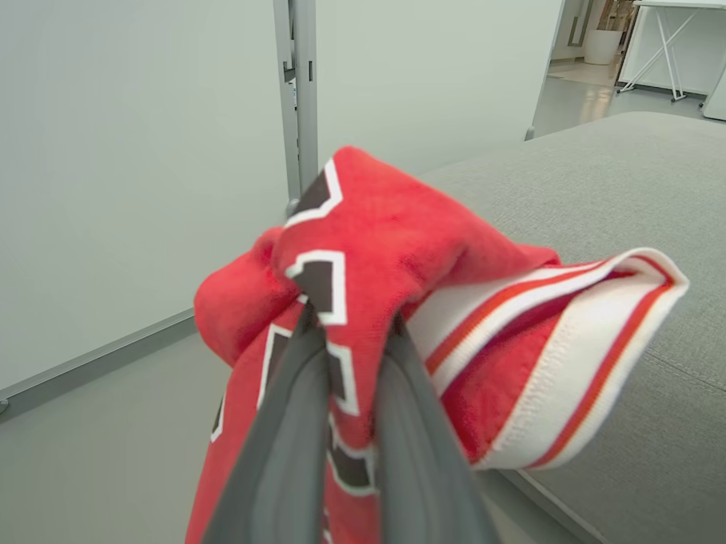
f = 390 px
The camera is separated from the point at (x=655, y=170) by sixty-three centimetres.
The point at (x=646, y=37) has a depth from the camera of two hundred eighty-four centimetres.
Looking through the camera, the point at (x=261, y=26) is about fifty-eight centimetres away.
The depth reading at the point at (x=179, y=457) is fifty-six centimetres.
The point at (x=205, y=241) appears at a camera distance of sixty-eight centimetres.
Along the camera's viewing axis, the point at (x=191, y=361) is seventy centimetres out.
